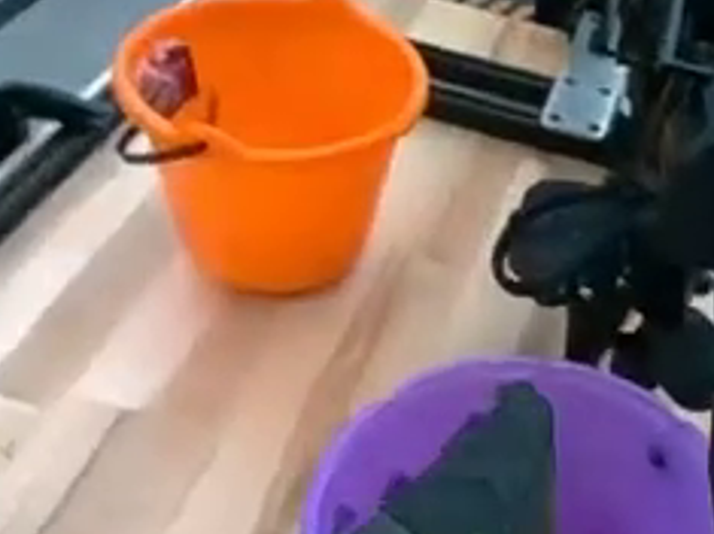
Pixel (472, 31) appears at a camera distance of 85.9 cm.
The distance from the camera to pixel (569, 43) is 85.1 cm.
Pixel (59, 171) appears at a camera distance of 68.6 cm.
In the real scene, pixel (475, 277) and pixel (59, 171) are separated by 28.0 cm, point to point.
